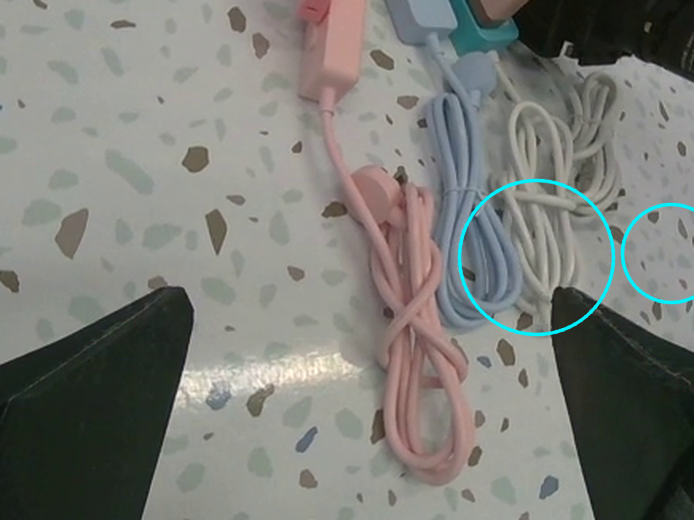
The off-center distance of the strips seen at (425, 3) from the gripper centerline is 0.028 metres right.
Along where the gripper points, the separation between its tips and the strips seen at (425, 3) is 0.355 metres.
